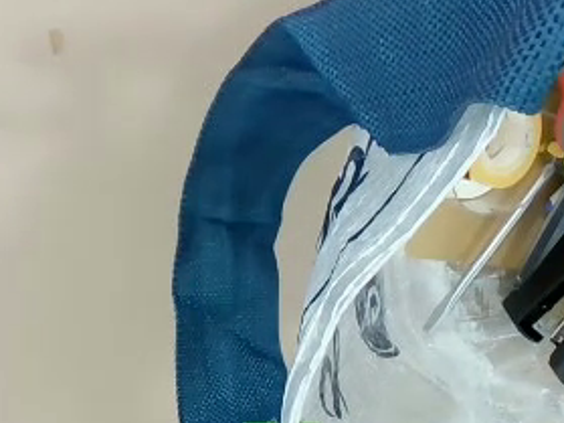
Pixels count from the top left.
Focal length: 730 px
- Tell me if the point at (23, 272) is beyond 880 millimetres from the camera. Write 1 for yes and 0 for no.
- 0
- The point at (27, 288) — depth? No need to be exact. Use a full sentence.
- From the lens, the point at (27, 288) is about 357 millimetres away.
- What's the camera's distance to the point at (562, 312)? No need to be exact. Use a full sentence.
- The estimated depth of the point at (562, 312) from the camera is 339 millimetres.
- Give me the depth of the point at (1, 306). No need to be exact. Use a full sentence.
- Measured from the camera, the point at (1, 306) is 358 millimetres away.
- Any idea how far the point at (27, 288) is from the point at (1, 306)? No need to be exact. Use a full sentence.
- distance from the point at (27, 288) to the point at (1, 306) is roughly 18 millimetres
